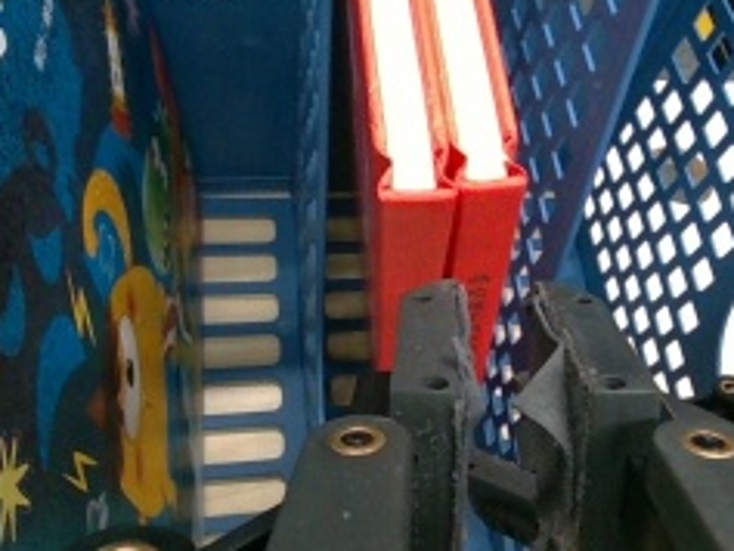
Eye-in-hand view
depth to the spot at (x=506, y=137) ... 105 mm
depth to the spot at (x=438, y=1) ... 117 mm
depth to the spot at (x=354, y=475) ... 66 mm
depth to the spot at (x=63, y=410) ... 151 mm
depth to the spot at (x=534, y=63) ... 248 mm
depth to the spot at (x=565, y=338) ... 91 mm
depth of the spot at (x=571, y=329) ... 92 mm
